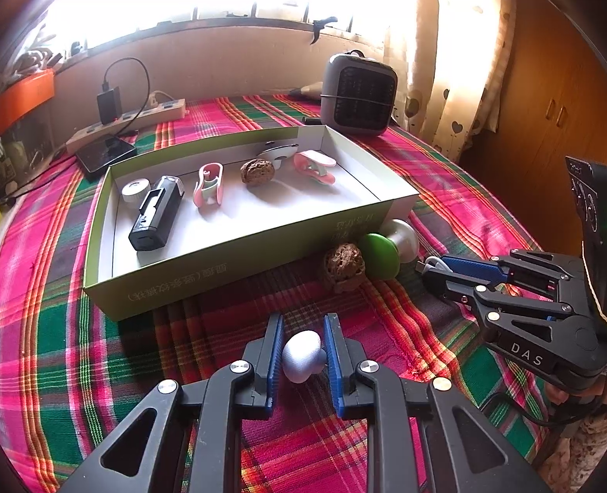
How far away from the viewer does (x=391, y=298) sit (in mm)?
149

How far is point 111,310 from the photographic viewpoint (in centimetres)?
9.8

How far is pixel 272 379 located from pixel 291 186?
0.176m

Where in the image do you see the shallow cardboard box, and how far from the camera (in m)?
(194, 280), 0.119 m

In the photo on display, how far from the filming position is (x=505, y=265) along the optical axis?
0.131 metres

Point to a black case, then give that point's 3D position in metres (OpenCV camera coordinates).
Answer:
[155, 215], at (-0.100, -0.022, 0.140)

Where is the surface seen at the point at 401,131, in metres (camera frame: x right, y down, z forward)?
(0.209, -0.250, 0.445)

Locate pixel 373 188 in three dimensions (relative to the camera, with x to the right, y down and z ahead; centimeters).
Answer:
(6.9, -5.8, 22.7)

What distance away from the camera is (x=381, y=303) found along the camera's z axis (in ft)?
0.475

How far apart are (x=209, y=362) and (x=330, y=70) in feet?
1.203

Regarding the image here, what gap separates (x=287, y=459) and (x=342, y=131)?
0.387m

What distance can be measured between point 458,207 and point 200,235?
0.286m

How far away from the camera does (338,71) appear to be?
27.0cm

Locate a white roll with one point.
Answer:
(134, 189)

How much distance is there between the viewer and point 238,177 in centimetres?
21.7

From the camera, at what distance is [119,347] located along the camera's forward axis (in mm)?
98

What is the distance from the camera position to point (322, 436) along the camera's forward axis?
88mm

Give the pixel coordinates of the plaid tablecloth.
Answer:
(70, 345)

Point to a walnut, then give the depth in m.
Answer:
[257, 170], 0.192 m

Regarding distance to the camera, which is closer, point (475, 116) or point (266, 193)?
point (266, 193)

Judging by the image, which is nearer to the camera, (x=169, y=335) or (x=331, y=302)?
(x=169, y=335)

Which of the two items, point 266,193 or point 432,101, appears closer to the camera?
point 266,193
